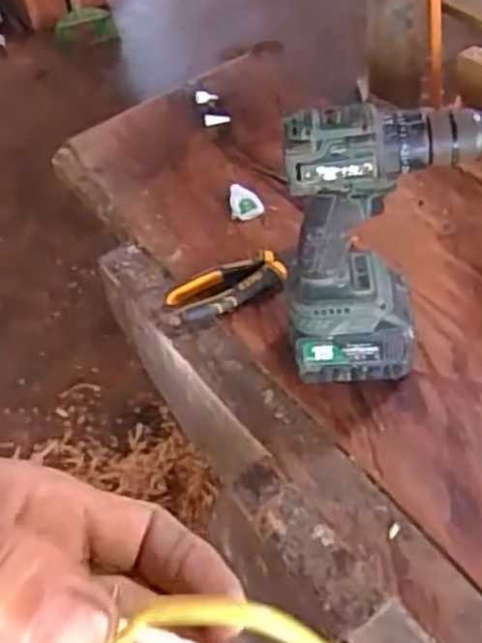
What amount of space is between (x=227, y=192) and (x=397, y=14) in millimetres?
401

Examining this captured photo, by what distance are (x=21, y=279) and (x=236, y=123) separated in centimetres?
112.3

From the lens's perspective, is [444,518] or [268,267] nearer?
[444,518]

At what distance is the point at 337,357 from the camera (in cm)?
69.8

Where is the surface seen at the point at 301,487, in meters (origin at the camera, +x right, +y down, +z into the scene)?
(0.050, 0.133, 0.665)

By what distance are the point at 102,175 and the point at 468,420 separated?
1.829ft

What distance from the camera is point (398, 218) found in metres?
0.875

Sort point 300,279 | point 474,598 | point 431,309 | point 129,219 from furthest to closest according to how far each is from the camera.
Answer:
point 129,219 > point 431,309 > point 300,279 > point 474,598

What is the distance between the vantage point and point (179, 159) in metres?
1.005

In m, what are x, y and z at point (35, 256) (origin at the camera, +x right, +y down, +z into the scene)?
(-0.557, -0.186, 2.067)

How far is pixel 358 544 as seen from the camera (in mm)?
628

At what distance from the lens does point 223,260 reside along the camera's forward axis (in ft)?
2.761

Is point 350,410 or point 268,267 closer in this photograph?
point 350,410

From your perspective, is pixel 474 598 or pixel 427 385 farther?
pixel 427 385

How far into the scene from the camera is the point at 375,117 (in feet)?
1.789

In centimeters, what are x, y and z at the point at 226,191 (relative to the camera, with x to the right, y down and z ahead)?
(-1.7, -16.1, 91.2)

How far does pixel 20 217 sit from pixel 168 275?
145.7cm

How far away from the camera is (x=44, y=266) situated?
200.9 cm

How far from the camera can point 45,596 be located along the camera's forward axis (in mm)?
193

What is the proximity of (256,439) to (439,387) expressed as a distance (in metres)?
0.171

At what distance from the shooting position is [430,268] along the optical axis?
0.817 metres

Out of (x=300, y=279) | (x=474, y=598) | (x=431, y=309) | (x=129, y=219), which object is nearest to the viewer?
(x=474, y=598)

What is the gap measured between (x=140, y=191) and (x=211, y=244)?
0.145 m
